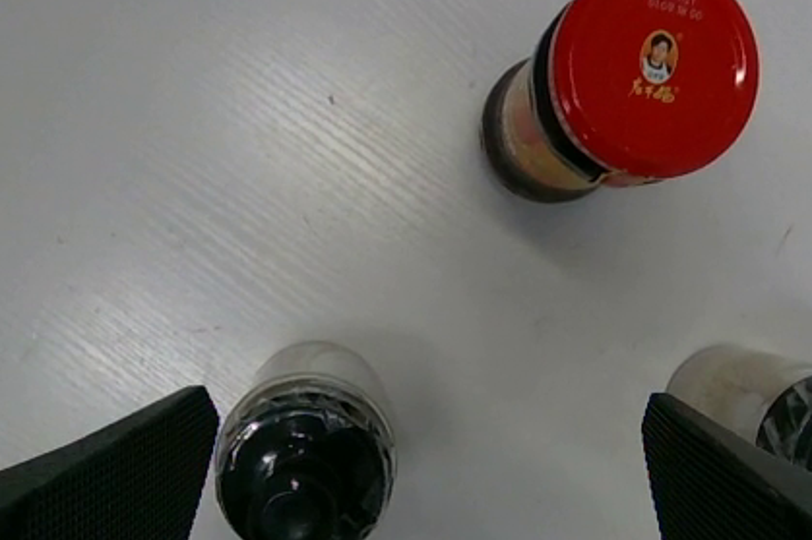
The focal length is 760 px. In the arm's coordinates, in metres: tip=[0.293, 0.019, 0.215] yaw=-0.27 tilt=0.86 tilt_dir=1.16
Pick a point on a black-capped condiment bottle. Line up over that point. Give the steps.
Black-capped condiment bottle: at (305, 448)
Spot straight below the gripper: (376, 334)
Offset right in the picture ≈ -0.027 m
Offset up in the picture ≈ -0.027 m
Picture right, in the arm's axes = (cos(yaw), sin(yaw)) = (cos(-0.27), sin(-0.27)) = (0.964, -0.267)
Picture up, in the arm's axes = (-sin(yaw), cos(yaw)) = (0.267, 0.964)
Move = offset right × picture right + offset up × picture up = -0.027 × (0.964, -0.267) + (-0.027) × (0.267, 0.964) = (-0.033, -0.019) m
New position = tip + move = (0.293, 0.019) + (-0.033, -0.019) = (0.260, 0.000) m
Distance to move = √((-0.033)² + (-0.019)²) = 0.038 m
Already lined up (within 0.02 m)? 0.038 ≥ 0.02, so no
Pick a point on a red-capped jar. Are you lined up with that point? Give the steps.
Red-capped jar: at (636, 90)
Spot straight below the gripper: (376, 334)
Offset right in the picture ≈ 0.071 m
Offset up in the picture ≈ 0.082 m
Picture right, in the arm's axes = (cos(yaw), sin(yaw)) = (cos(-0.27), sin(-0.27)) = (0.964, -0.267)
Picture up, in the arm's axes = (-sin(yaw), cos(yaw)) = (0.267, 0.964)
Move = offset right × picture right + offset up × picture up = 0.071 × (0.964, -0.267) + 0.082 × (0.267, 0.964) = (0.090, 0.060) m
New position = tip + move = (0.293, 0.019) + (0.090, 0.060) = (0.383, 0.079) m
Distance to move = √(0.090² + 0.060²) = 0.108 m
Lined up (within 0.02 m)? 0.108 ≥ 0.02, so no
